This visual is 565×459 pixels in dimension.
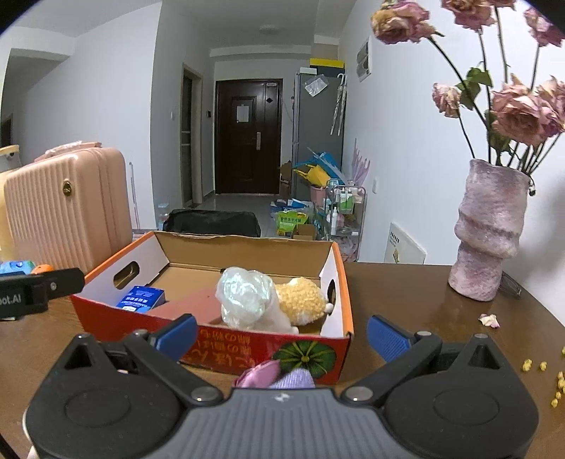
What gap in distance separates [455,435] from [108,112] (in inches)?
124.08

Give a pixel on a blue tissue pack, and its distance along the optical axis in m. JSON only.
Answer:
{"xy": [141, 298], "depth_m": 0.315}

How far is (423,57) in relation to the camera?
793 millimetres

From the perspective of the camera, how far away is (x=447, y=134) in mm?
758

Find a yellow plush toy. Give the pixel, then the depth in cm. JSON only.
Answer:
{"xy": [300, 300], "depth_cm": 29.6}

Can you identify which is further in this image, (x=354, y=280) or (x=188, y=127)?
(x=188, y=127)

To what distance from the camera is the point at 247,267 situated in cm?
44.7

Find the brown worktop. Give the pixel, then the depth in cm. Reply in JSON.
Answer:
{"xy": [406, 293], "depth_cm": 40.5}

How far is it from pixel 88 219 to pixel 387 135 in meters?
1.55

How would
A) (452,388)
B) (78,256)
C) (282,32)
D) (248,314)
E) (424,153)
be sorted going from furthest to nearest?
(282,32) → (424,153) → (78,256) → (248,314) → (452,388)

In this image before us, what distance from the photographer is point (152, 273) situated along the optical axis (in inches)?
16.08

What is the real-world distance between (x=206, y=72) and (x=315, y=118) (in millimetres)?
2332

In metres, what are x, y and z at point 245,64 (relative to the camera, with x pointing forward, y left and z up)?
(3.598, 0.643, 3.258)

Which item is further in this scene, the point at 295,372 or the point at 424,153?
the point at 424,153

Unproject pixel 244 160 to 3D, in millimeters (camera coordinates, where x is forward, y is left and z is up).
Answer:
(4386, 680, 1663)

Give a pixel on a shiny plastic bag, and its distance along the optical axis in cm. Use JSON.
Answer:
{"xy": [244, 297], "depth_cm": 22.3}

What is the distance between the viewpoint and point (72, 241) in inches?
13.99

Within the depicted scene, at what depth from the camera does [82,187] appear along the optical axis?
1.060ft

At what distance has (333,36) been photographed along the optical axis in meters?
2.51

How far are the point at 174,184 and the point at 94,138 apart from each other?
3.962ft

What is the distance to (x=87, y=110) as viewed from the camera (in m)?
1.98

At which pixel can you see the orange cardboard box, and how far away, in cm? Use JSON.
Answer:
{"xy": [339, 282], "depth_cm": 30.4}
